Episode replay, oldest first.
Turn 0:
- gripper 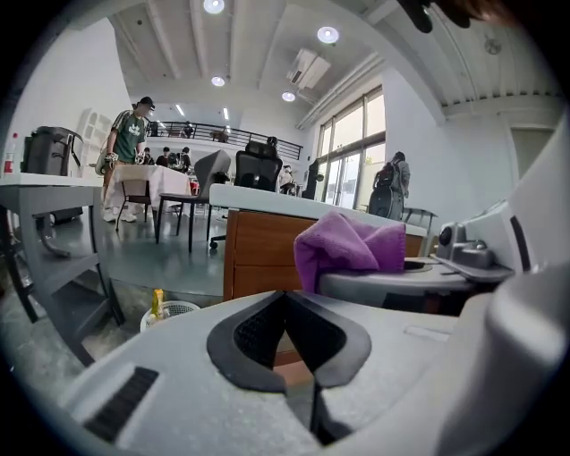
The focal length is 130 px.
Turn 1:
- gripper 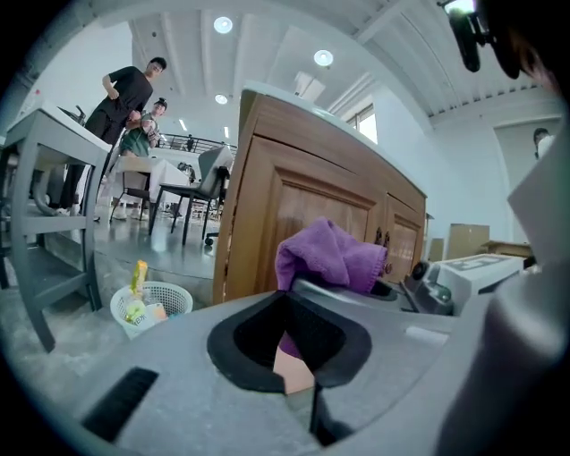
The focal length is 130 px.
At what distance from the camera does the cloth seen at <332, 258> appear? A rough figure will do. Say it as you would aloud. ten centimetres
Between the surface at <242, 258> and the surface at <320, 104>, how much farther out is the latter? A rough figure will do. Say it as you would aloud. three hundred fifty-six centimetres
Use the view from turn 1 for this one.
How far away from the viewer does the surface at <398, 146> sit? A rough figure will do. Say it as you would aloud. two hundred one centimetres
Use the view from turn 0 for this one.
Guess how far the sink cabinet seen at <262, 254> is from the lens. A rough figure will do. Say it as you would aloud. eighteen centimetres
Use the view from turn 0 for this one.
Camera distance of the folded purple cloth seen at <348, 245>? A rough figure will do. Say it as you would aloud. nine centimetres
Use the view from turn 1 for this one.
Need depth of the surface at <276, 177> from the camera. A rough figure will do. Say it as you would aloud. sixteen centimetres
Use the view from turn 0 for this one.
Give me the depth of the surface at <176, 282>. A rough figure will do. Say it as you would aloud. fifty-six centimetres
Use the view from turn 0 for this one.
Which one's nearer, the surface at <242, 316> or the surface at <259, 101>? the surface at <242, 316>
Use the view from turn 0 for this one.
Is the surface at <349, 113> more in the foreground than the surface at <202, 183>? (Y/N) N
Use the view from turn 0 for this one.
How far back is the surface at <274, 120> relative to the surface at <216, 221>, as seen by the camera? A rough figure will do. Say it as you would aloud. two hundred fifty centimetres
